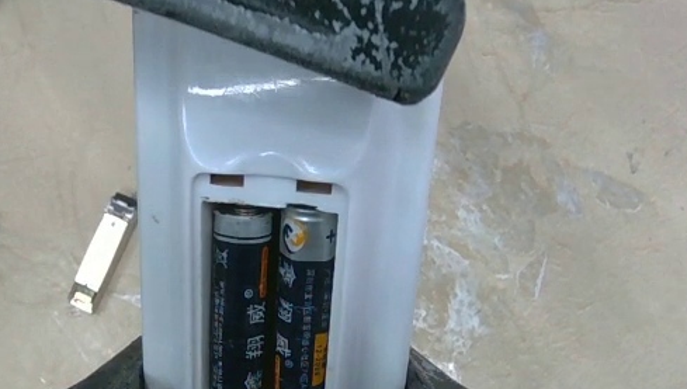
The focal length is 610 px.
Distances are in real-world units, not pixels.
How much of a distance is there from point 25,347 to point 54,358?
16 mm

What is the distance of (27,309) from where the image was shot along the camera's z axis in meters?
0.284

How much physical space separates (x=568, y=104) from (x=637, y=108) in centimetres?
3.1

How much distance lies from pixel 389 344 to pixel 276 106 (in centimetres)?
4.3

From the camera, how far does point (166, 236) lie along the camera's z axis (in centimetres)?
9.5

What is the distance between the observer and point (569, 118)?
299 mm

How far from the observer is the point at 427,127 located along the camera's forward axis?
0.090 meters

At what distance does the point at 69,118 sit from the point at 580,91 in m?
0.251

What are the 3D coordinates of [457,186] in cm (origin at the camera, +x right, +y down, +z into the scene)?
(5.2, -0.3, 29.4)

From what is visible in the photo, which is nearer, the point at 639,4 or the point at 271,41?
the point at 271,41

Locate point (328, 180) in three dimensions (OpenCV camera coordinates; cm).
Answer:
(-0.3, -0.2, 9.0)

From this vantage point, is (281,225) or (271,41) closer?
(271,41)

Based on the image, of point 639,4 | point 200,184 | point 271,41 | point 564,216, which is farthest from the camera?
point 639,4

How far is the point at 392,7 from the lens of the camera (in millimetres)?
71

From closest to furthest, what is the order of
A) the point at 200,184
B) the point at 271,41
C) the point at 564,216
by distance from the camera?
the point at 271,41 < the point at 200,184 < the point at 564,216

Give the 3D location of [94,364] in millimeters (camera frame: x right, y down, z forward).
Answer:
(-120, 82, 279)

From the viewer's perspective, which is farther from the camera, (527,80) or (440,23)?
(527,80)

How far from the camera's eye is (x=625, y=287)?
282 mm

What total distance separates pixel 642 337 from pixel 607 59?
129 mm

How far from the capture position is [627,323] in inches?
10.99

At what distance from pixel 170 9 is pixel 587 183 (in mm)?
260

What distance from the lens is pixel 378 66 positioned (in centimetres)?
7.2

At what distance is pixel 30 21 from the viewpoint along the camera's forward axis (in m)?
0.316
